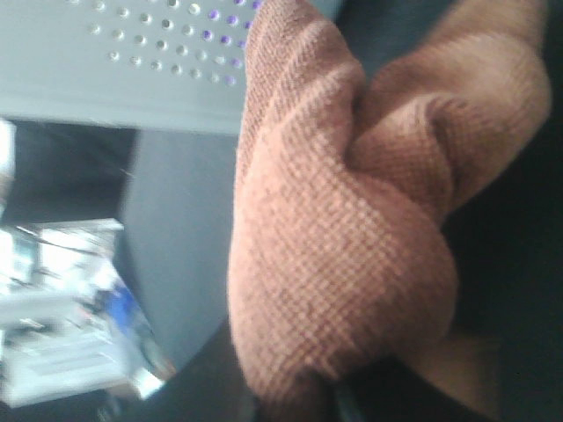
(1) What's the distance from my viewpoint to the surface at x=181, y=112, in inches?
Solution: 9.8 inches
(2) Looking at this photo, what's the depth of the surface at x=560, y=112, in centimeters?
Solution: 16.0 centimeters
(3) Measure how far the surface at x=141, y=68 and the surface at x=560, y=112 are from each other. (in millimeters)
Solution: 187 millimeters
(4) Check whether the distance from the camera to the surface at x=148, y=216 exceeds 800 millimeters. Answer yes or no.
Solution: no
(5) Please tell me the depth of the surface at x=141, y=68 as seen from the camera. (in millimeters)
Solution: 226 millimeters
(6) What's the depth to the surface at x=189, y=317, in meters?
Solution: 0.398 meters
